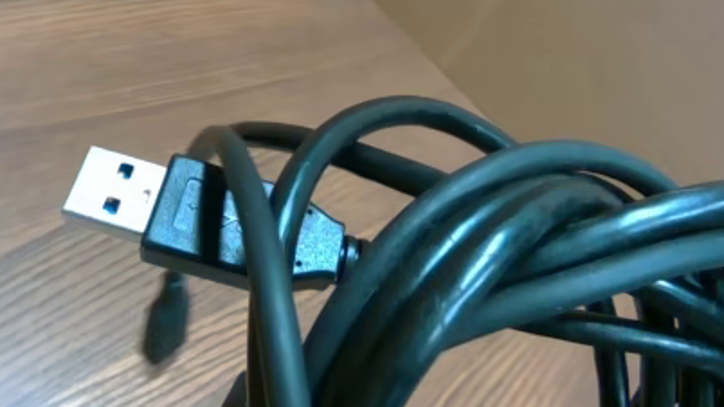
Pixel (588, 366) and pixel (112, 362): which of them is farther from the lens? Reply in plain English.
Of pixel (588, 366) and pixel (112, 362), the camera is farther from pixel (588, 366).

Which is closer to the camera if you compare pixel (663, 27) and pixel (67, 157)? Reply in plain English.
Weighing pixel (663, 27) against pixel (67, 157) for camera distance, the nearer is pixel (67, 157).

Who's closer to the camera, pixel (508, 83) or pixel (350, 366)? Reply in plain English.
Between pixel (508, 83) and pixel (350, 366), the lens is nearest to pixel (350, 366).

depth of pixel (424, 4)
Reply in plain English.
The distance between the lens and pixel (424, 4) is 0.886m.

How far does pixel (588, 366) sit from pixel (424, 4)? Reply in plain English.
From pixel (424, 4) to pixel (588, 366) it is 0.549m.

